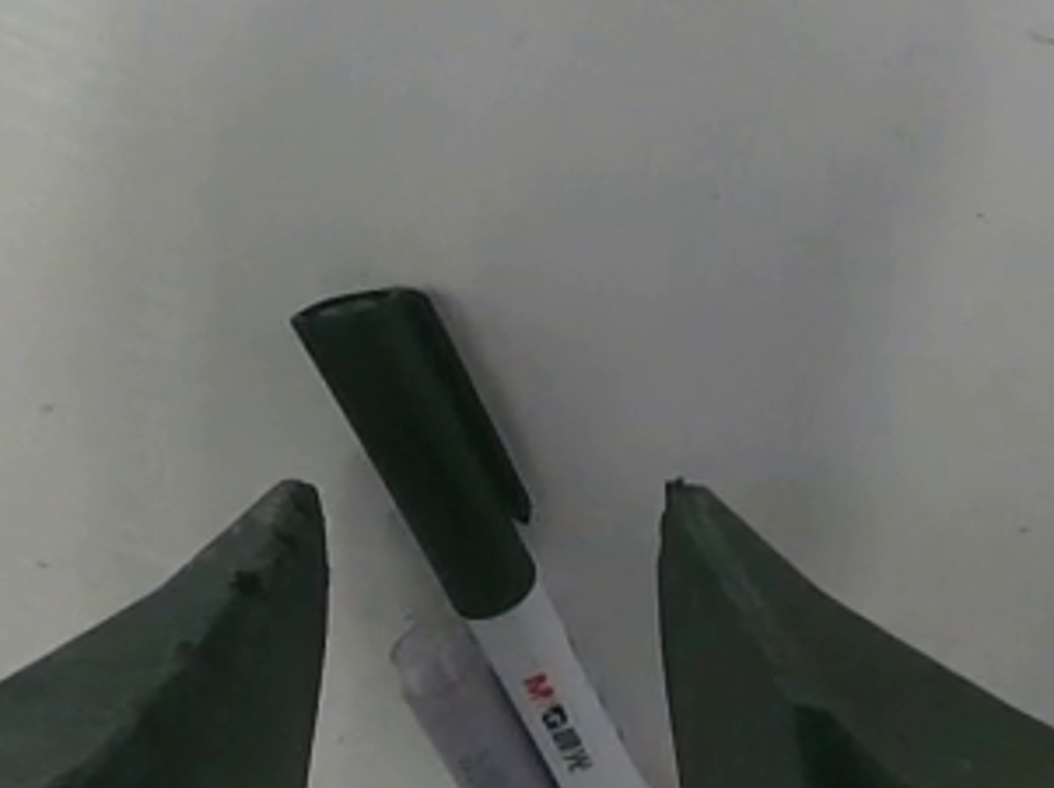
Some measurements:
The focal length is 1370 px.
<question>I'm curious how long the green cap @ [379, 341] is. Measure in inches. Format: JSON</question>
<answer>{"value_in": 1.6}</answer>
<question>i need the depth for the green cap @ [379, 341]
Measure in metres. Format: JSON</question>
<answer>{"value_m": 0.151}</answer>
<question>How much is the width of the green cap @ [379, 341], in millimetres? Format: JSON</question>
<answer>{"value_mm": 14}</answer>
